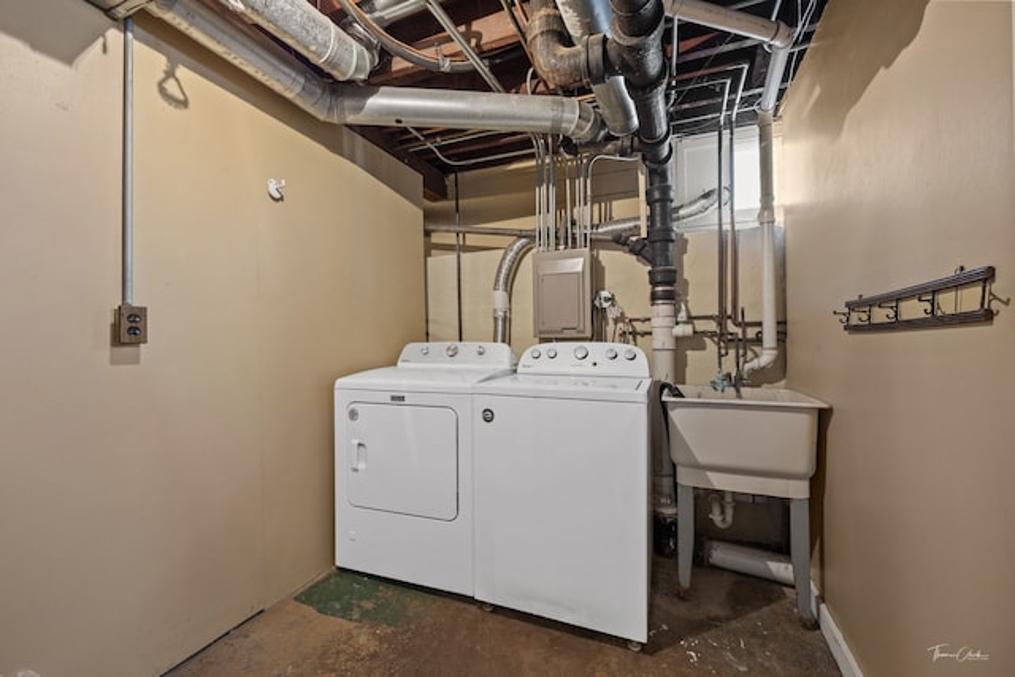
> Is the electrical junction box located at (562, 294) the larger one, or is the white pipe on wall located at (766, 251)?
The white pipe on wall.
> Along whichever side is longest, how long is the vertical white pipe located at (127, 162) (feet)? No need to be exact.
3 ft.
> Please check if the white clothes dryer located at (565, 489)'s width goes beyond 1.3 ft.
Yes.
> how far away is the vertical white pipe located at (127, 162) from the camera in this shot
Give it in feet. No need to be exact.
5 ft.
